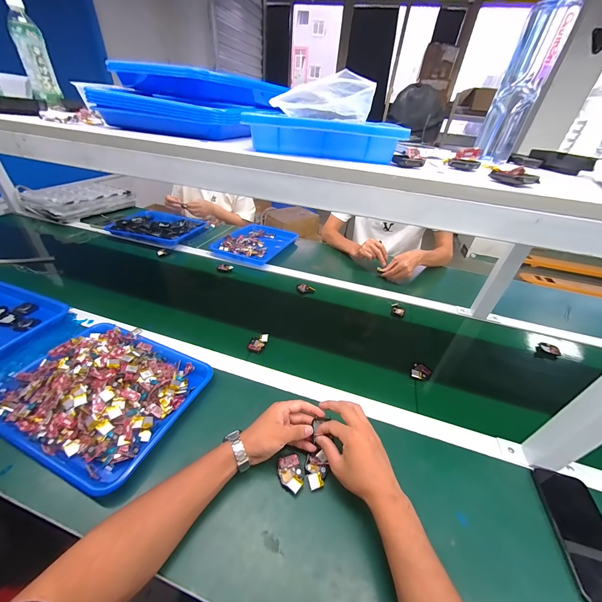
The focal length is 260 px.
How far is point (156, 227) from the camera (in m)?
1.09
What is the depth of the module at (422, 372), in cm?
60.5
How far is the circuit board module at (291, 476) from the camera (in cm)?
41.4
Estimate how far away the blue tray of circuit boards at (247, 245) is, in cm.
109.4
